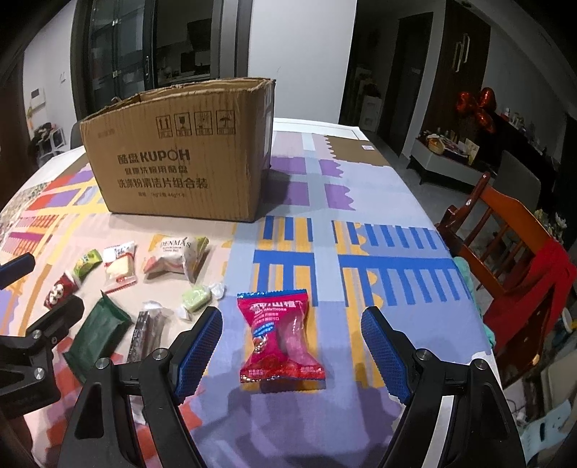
Find the depth of the spot at (x=234, y=124). Report lengths in centimetres. A rough figure will do. Number only. -> 17
is there an open-topped cardboard box here -> yes
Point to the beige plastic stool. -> not in the image
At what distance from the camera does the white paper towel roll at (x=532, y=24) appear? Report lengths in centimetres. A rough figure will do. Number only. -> not in view
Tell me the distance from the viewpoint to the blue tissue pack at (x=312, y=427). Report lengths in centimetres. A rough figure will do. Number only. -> can't see any blue tissue pack
